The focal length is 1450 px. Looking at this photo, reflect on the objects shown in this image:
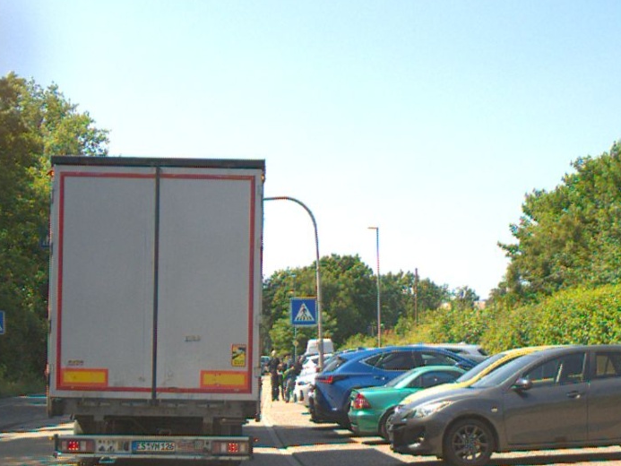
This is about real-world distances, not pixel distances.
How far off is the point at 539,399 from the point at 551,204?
46.2m

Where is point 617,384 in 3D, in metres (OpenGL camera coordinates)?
(4.02, -1.90, -19.18)

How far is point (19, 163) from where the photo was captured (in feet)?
150

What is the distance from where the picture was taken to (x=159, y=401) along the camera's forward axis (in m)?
16.5

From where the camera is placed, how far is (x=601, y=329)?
96.3 feet

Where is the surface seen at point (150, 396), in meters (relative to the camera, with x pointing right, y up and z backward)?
(-1.86, -1.81, -16.62)

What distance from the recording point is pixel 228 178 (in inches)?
672

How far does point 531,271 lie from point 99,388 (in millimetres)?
37450

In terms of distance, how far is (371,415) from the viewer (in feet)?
82.7

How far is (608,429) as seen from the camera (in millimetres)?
19038

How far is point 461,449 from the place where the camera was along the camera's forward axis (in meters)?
18.9

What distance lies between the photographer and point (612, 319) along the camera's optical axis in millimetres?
29128

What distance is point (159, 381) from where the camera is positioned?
54.7 ft

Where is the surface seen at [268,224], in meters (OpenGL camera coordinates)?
(-0.50, 0.09, -17.03)
